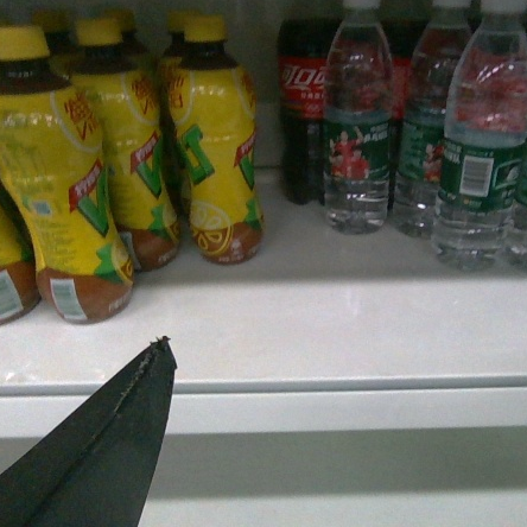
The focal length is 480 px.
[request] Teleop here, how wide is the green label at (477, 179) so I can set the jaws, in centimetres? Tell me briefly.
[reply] The green label at (477, 179) measures 5.9 cm across.
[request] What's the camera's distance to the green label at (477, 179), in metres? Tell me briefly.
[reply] Relative to the camera, the green label at (477, 179) sits at a depth of 0.376 m.
